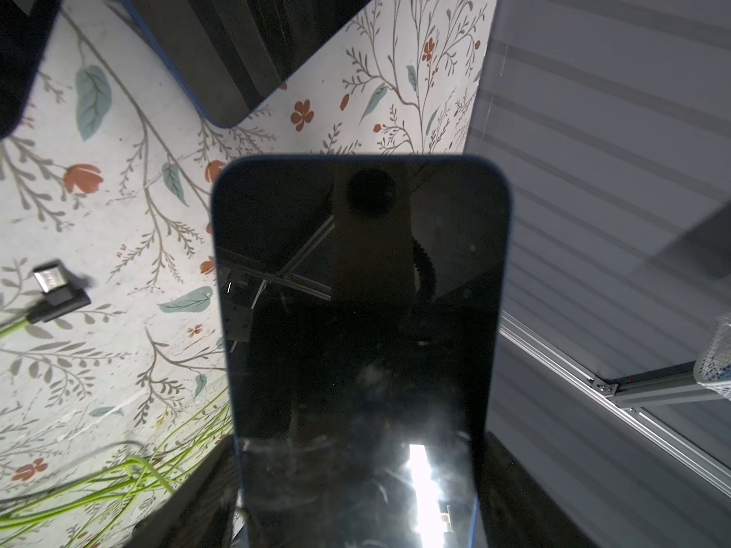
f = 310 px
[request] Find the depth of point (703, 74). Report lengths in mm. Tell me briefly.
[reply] In camera coordinates, point (703, 74) has a depth of 272 mm.
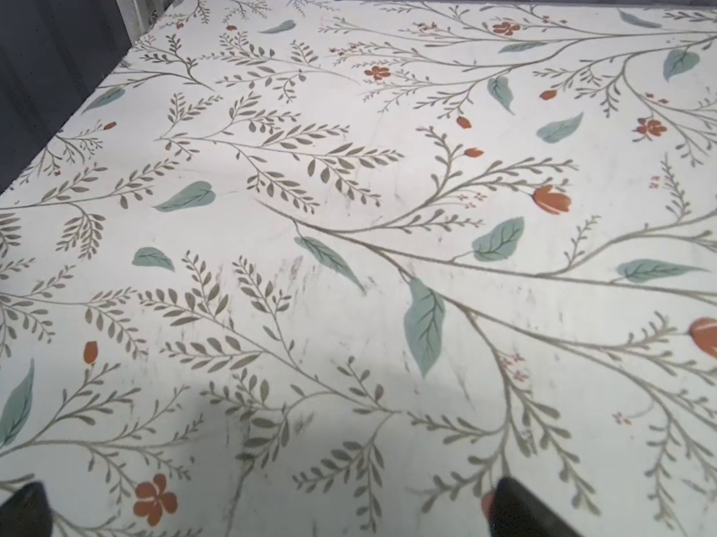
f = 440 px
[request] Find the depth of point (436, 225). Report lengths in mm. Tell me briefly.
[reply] In camera coordinates, point (436, 225) has a depth of 213 mm.
